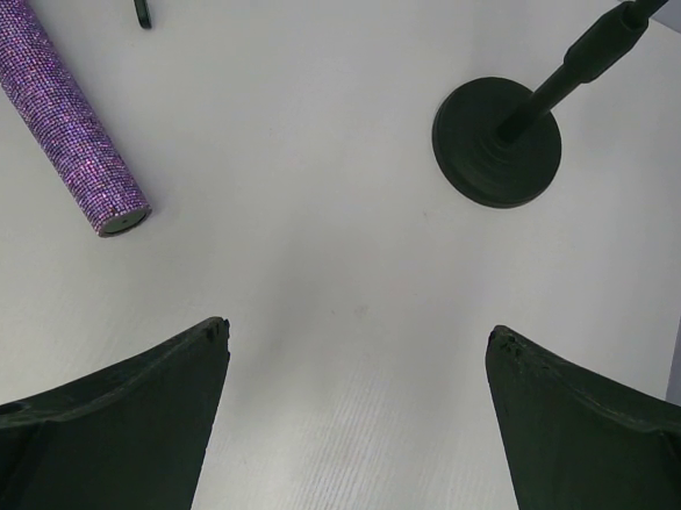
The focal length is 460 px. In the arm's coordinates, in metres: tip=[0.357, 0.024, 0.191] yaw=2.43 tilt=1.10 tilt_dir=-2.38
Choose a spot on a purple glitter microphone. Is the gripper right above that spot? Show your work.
Purple glitter microphone: at (44, 93)
Where the gripper would land: (308, 357)
Offset right in the picture ≈ -0.169 m
Offset up in the picture ≈ 0.151 m
Picture right, in the arm's axes = (cos(yaw), sin(yaw)) = (cos(2.43), sin(2.43)) = (-0.757, 0.653)
Picture up, in the arm's axes = (-sin(yaw), cos(yaw)) = (-0.653, -0.757)
Move = offset right × picture right + offset up × picture up = -0.169 × (-0.757, 0.653) + 0.151 × (-0.653, -0.757) = (0.029, -0.225) m
Target = tip + move = (0.357, 0.024) + (0.029, -0.225) = (0.386, -0.201) m
Length of the move = √(0.029² + (-0.225)²) = 0.227 m
Lined up (within 0.02 m)? 0.227 ≥ 0.02, so no
